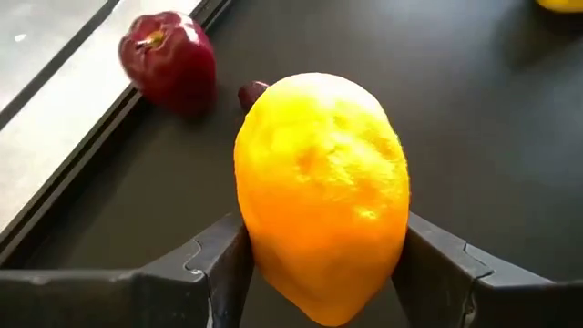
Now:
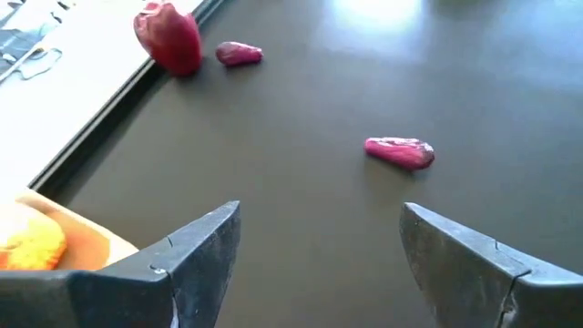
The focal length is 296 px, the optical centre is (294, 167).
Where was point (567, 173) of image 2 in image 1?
out of view
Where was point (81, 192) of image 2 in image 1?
hidden
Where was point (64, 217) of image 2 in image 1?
out of view
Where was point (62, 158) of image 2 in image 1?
[14, 235]
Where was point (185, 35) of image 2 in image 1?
[199, 72]
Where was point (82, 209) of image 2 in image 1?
hidden
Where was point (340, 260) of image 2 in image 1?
out of view
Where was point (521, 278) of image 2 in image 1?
on the gripper
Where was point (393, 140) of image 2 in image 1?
hidden
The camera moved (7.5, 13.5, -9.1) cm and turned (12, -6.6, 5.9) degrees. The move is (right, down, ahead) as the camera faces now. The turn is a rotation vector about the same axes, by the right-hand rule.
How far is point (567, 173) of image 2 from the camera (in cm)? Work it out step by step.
In image 1: out of view, so can't triangulate
Depth by eye ≈ 23.0 cm
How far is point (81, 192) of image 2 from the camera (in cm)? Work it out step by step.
In image 1: hidden, so can't triangulate
Depth by eye ≈ 32.4 cm
